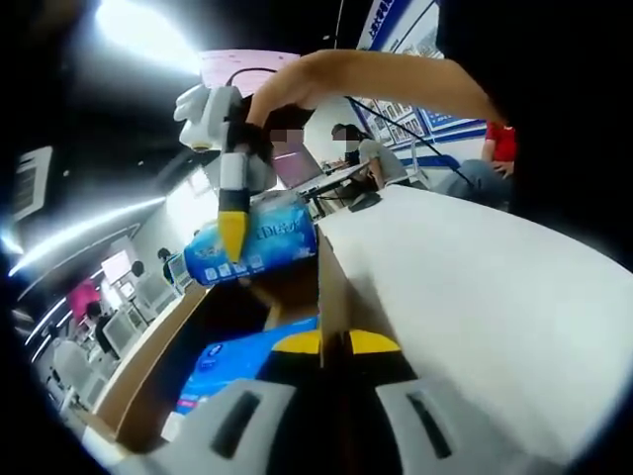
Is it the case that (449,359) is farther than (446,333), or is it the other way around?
(446,333)

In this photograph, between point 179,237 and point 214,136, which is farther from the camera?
point 179,237

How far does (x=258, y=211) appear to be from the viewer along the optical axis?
0.180 meters

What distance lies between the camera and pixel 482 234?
0.219 meters

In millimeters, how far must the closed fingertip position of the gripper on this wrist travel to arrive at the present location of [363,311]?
103

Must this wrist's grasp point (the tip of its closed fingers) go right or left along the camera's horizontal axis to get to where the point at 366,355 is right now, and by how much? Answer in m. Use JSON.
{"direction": "right", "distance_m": 0.019}

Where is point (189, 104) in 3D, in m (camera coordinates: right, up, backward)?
(-0.138, 0.134, -0.136)

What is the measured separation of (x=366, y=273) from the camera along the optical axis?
28.3 cm

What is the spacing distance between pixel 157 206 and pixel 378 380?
5171 millimetres

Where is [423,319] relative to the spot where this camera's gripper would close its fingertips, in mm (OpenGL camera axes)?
(86, -20, -40)

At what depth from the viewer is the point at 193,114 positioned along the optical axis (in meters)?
0.144

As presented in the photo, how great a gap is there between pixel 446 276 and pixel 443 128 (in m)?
2.295

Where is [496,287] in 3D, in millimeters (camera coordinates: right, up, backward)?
(151, -43, -142)

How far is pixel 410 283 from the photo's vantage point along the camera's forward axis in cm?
21.7

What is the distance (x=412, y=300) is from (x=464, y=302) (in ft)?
0.178

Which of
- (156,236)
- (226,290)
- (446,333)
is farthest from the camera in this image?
(156,236)

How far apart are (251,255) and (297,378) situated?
0.135 m

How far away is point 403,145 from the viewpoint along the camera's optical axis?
2883 millimetres

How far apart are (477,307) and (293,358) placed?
0.154 metres

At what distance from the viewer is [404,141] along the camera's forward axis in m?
2.777

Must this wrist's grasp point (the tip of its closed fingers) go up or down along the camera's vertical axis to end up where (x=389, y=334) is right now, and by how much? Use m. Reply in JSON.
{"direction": "down", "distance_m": 0.034}

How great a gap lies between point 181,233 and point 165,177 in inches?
50.26

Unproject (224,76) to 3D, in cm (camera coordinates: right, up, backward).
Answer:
(-40.1, 61.8, -52.4)

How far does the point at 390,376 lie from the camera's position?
67 millimetres

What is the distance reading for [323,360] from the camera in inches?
3.31

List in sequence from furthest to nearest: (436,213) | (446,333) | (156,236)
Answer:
(156,236) > (436,213) > (446,333)

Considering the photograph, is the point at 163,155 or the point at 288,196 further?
the point at 163,155
